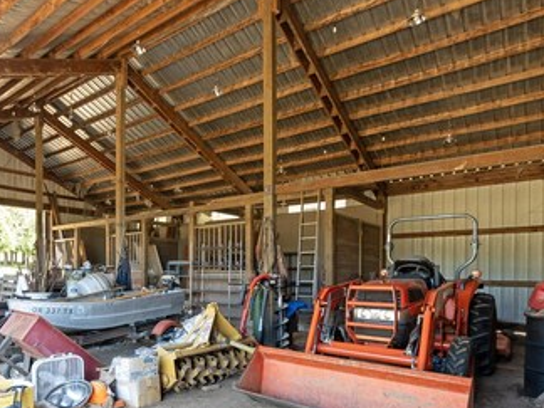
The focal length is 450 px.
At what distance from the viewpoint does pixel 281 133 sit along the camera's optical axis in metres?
10.8

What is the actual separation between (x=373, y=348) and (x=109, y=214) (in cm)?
1415

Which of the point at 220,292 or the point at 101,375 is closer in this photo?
the point at 101,375

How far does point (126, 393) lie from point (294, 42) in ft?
21.4

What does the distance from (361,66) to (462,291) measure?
4.52 metres

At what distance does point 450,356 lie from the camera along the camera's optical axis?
4.02 m

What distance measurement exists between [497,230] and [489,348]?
19.5 ft

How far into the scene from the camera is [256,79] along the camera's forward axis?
9.15 m

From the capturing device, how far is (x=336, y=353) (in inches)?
159

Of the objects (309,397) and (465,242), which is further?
(465,242)

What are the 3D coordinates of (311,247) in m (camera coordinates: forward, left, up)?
(10.11, -0.76, -1.00)

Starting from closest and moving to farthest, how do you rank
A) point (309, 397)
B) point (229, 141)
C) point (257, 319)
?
point (309, 397), point (257, 319), point (229, 141)

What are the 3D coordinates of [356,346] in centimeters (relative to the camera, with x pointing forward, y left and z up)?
(403, -70, -126)

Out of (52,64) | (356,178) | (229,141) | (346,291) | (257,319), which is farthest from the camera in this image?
(229,141)

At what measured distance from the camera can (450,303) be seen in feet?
18.5

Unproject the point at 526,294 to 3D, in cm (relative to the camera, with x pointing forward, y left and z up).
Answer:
(1103, -529, -208)

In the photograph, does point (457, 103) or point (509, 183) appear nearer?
point (457, 103)

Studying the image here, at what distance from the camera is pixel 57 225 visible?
1348 cm

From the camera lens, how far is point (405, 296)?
428 centimetres

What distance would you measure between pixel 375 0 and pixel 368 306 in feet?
16.7

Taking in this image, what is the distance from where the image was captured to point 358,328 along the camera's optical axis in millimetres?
4313

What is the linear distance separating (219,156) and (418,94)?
465 centimetres

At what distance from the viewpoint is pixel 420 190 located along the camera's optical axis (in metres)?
12.3
